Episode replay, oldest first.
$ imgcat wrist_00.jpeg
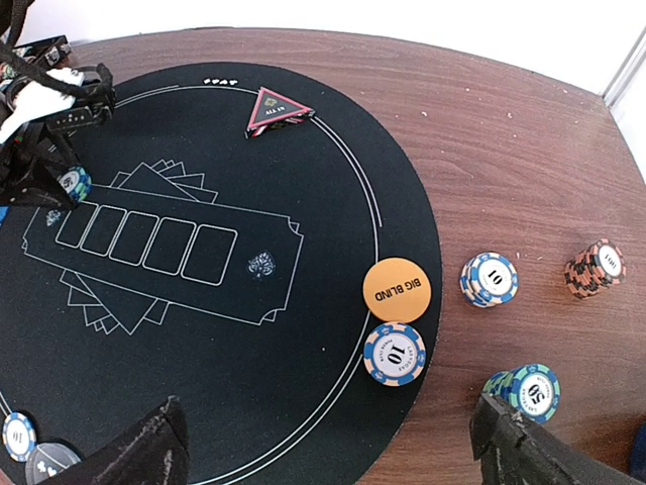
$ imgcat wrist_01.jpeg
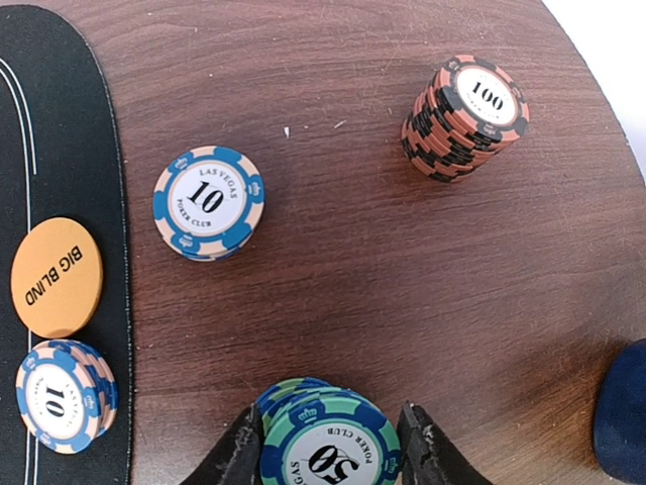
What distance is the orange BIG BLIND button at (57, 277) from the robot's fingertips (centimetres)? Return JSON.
{"result_cm": 11.6}
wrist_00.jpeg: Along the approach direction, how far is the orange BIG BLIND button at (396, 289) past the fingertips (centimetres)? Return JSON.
{"result_cm": 13.8}
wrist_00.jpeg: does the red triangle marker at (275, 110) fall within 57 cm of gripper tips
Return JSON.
{"result": true}
